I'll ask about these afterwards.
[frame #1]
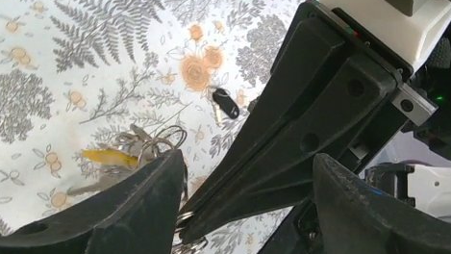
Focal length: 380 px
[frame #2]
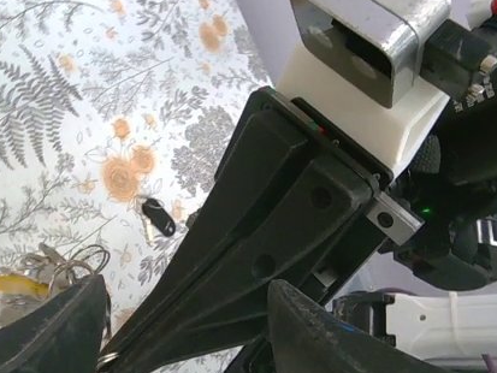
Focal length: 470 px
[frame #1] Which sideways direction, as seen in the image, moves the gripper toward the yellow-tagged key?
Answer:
left
